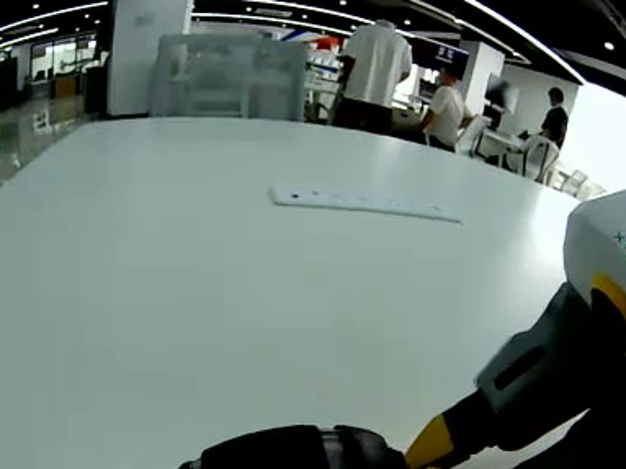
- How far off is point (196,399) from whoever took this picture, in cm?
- 17.3 cm
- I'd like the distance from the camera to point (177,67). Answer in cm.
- 91.4 cm
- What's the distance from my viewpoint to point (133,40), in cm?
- 436.0 cm
